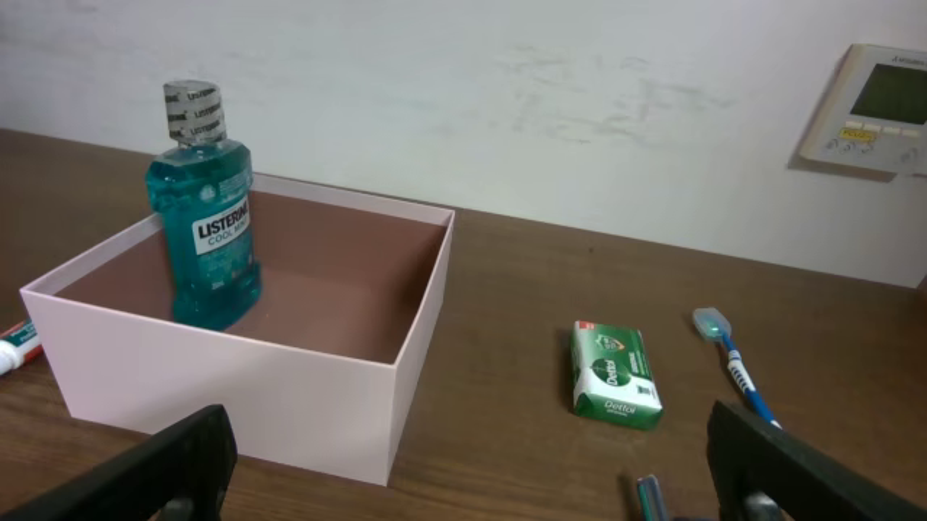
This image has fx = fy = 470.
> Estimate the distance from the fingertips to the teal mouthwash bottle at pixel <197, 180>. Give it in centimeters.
26.7 centimeters
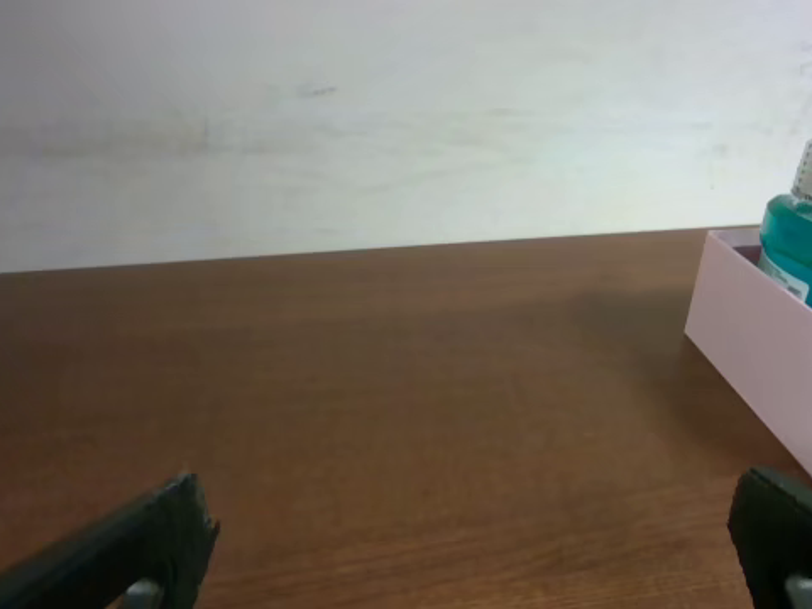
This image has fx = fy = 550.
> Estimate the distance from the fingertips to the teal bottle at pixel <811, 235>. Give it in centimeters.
31.8 centimeters
